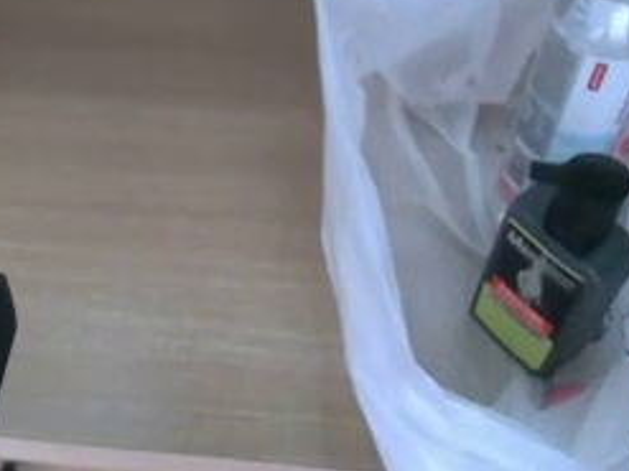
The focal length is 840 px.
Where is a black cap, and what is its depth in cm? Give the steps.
Position in the image: (592, 182)
Endpoints: (575, 155), (599, 243)
Apparent size = sqrt((599 - 575)^2 + (243 - 155)^2) = 91 px
True size ≈ 4.3 cm
Distance = focal length * true size / apparent size = 840 * 4.3 / 91 = 39.7 cm
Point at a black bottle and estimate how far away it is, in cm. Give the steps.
Position in the image: (564, 258)
Endpoints: (501, 225), (617, 290)
Apparent size = sqrt((617 - 501)^2 + (290 - 225)^2) = 133 px
True size ≈ 6.3 cm
Distance = focal length * true size / apparent size = 840 * 6.3 / 133 = 39.8 cm
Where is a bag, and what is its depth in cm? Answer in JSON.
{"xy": [505, 444], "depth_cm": 35.4}
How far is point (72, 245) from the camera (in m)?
0.517
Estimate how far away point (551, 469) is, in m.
0.356
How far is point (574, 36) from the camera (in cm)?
40.1
